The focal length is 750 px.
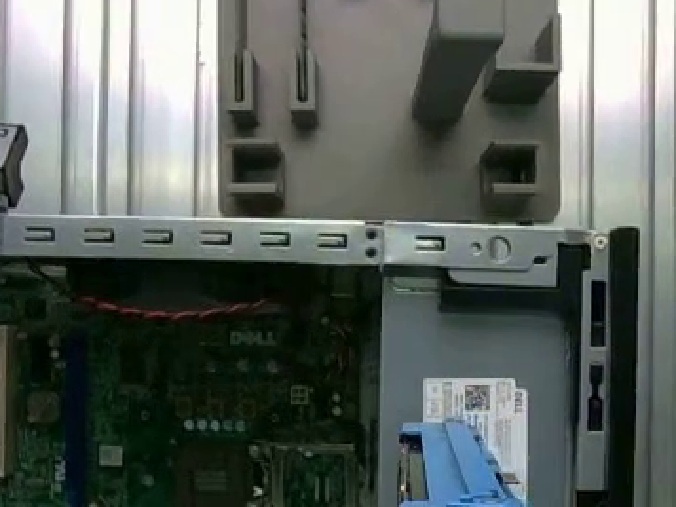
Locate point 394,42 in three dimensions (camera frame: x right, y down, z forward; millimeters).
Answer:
(35, -126, 470)

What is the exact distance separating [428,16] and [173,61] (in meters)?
0.157

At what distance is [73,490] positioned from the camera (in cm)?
43.0

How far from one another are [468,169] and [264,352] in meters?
0.164

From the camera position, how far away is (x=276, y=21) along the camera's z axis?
47.3cm

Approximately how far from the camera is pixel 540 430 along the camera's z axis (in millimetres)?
293

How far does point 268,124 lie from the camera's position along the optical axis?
0.466m

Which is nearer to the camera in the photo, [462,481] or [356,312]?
[462,481]

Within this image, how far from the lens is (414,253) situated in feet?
0.951

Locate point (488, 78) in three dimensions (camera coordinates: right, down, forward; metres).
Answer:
(0.090, -0.102, 0.450)

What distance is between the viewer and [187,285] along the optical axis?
0.997 feet

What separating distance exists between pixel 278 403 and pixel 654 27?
331 mm

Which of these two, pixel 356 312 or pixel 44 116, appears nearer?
pixel 356 312

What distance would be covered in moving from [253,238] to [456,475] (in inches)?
6.49

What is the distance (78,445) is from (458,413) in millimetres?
246

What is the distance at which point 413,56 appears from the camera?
469mm

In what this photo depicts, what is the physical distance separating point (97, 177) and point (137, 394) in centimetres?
13.3

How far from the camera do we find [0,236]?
29.6 centimetres

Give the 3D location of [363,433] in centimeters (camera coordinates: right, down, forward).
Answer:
(1.5, 10.6, 43.2)

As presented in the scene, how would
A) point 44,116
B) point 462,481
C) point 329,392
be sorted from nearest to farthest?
point 462,481
point 329,392
point 44,116

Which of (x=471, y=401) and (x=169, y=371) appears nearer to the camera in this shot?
(x=471, y=401)

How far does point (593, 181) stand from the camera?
0.464 meters

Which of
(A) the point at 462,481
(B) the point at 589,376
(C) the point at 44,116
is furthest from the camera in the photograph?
(C) the point at 44,116
